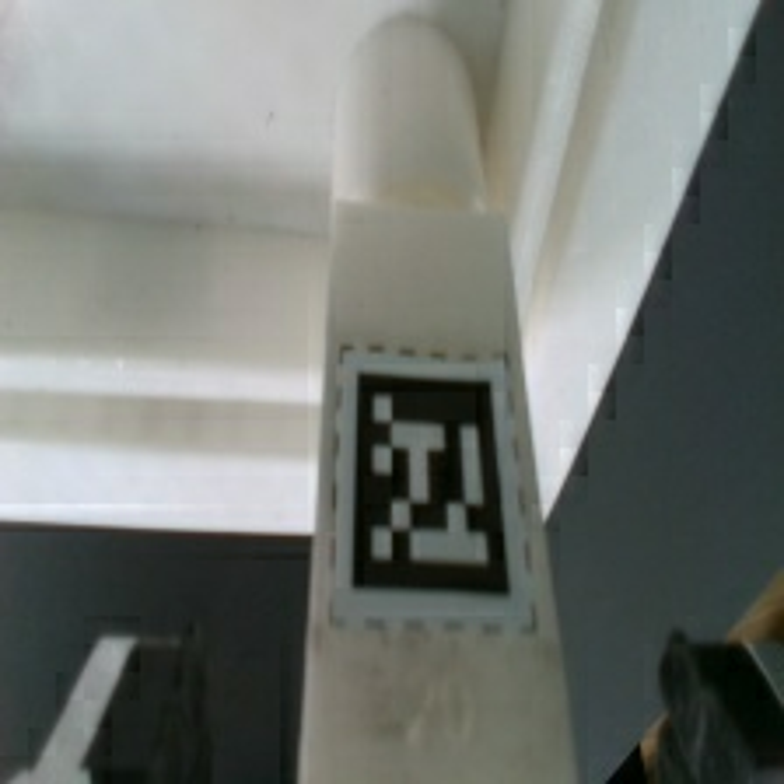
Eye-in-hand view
### How much is the width of the black-and-white square marker @ 428,512?
[A] 14 mm [B] 25 mm
B

### How far does the camera sit from the black-and-white square marker @ 428,512?
[A] 37 mm [B] 9 mm [C] 18 mm [D] 75 mm
D

